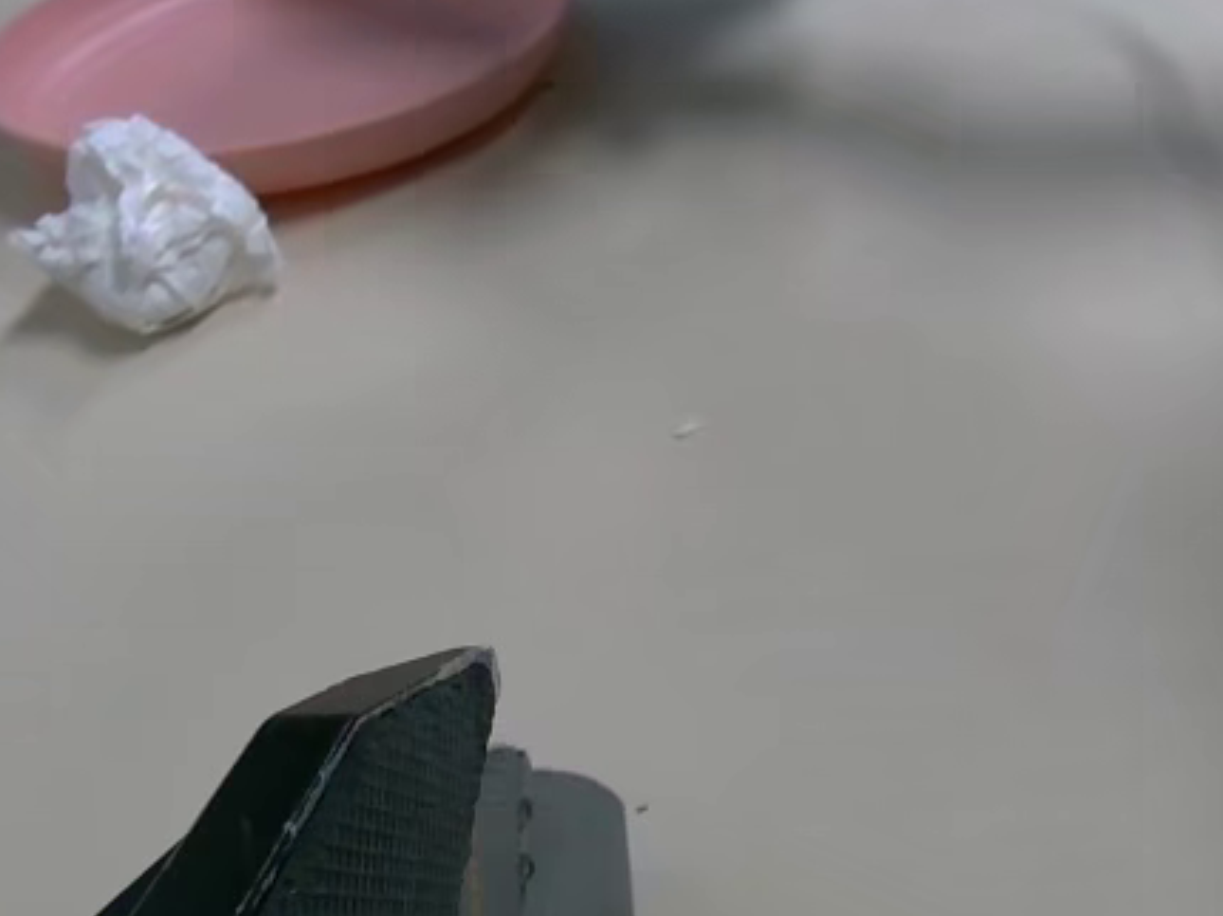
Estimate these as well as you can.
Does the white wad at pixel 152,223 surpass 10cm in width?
no
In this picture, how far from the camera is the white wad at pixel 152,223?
approx. 11.2in
